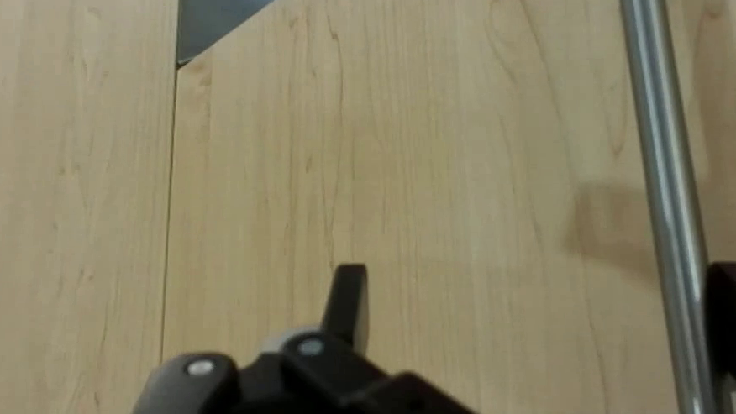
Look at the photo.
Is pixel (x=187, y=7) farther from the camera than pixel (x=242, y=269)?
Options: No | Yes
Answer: Yes
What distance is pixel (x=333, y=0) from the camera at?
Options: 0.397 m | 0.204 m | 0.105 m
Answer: 0.397 m
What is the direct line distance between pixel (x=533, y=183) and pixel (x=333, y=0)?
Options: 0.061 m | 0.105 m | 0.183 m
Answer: 0.183 m
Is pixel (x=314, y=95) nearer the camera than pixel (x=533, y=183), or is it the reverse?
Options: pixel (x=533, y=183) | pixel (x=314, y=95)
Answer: pixel (x=533, y=183)
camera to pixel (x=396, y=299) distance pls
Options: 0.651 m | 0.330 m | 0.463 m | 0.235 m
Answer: 0.330 m
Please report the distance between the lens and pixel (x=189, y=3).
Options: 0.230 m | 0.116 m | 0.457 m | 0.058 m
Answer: 0.457 m
